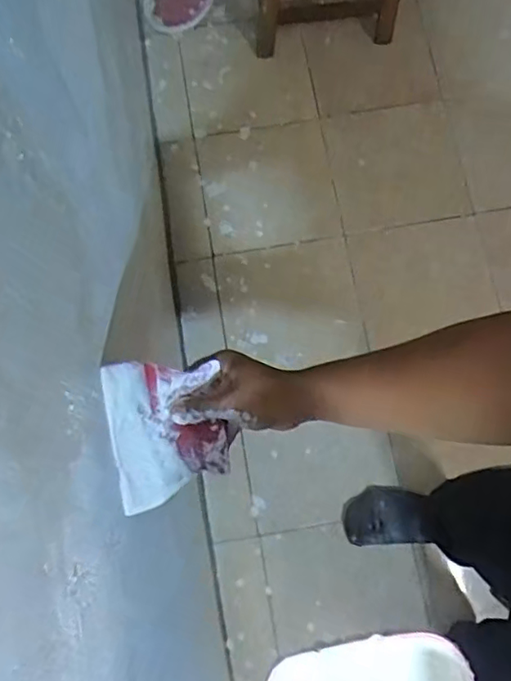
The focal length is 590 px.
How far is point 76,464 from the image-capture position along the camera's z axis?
39.7 cm

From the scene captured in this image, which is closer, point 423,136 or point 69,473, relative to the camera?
point 69,473

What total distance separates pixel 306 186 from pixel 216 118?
0.897 ft

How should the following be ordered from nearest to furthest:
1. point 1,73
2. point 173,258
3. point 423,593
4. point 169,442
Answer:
point 1,73 → point 169,442 → point 423,593 → point 173,258

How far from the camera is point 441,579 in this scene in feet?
3.67

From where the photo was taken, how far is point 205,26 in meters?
1.39

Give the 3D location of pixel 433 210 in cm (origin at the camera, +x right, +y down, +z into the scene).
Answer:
(38.6, -28.2, 127.1)

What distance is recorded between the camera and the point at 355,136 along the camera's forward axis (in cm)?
125.4

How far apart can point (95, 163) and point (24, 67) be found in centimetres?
20.8

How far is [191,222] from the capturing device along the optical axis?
51.21 inches

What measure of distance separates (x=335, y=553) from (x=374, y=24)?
3.732 feet

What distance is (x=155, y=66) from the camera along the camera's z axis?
4.500 ft

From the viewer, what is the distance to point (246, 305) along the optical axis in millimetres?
1258

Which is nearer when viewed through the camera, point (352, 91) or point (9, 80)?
point (9, 80)

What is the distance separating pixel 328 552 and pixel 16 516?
0.96 metres

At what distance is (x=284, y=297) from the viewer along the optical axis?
1.25 metres

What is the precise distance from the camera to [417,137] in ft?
4.04

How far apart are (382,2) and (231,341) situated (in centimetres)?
81.2

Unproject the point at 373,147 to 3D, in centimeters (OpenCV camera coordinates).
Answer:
(25.2, -41.3, 125.5)

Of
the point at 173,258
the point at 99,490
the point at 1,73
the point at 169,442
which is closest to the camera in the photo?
the point at 1,73

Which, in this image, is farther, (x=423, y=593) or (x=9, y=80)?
(x=423, y=593)

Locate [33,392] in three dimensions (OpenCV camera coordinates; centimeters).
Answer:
(-12.5, 2.9, 33.4)

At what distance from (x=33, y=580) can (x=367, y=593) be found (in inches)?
38.02
